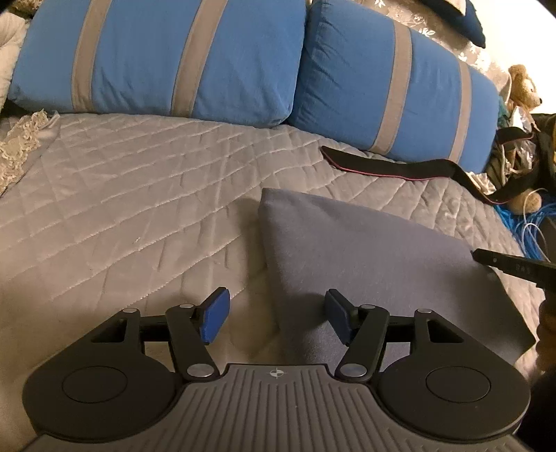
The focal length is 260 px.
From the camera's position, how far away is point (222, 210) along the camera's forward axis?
261mm

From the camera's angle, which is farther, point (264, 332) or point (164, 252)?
point (164, 252)

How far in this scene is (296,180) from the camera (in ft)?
1.071

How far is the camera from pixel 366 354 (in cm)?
6.8

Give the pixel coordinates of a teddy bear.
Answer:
[521, 86]

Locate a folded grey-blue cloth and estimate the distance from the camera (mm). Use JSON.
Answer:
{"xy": [365, 257], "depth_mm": 197}

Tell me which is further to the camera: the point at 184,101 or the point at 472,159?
the point at 472,159

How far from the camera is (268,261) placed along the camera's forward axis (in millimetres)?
199

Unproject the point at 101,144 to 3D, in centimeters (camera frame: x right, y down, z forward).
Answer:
(-26.0, -13.4, 30.5)

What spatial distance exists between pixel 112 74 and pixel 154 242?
338 mm

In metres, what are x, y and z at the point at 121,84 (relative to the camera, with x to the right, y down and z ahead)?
(-0.262, -0.255, 0.326)

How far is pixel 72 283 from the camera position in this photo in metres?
0.157

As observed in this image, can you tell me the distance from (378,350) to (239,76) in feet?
1.441

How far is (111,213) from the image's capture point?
221 millimetres

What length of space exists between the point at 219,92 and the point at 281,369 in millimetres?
436

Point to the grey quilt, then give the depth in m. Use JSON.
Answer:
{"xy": [121, 194], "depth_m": 0.245}

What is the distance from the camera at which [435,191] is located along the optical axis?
446mm

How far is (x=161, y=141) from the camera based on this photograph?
1.128 feet

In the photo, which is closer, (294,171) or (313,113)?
(294,171)
